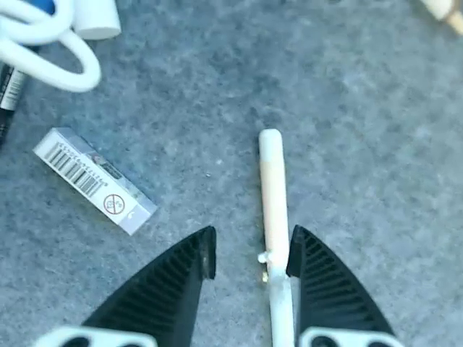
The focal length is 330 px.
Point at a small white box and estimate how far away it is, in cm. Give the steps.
Position in the image: (95, 181)
Opposite edges: (45, 134), (145, 221)
Apparent size = √((145 − 45)² + (221 − 134)²) = 133 px
Real size ≈ 5.8 cm
Depth = focal length × real size ÷ apparent size = 330 × 5.8 ÷ 133 = 14.4 cm
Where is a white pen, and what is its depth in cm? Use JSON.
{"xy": [273, 189], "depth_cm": 16.6}
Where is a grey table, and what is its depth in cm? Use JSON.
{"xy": [362, 108], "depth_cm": 16.6}
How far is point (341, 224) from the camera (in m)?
0.18
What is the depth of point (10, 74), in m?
0.15
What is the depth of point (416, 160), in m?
0.17
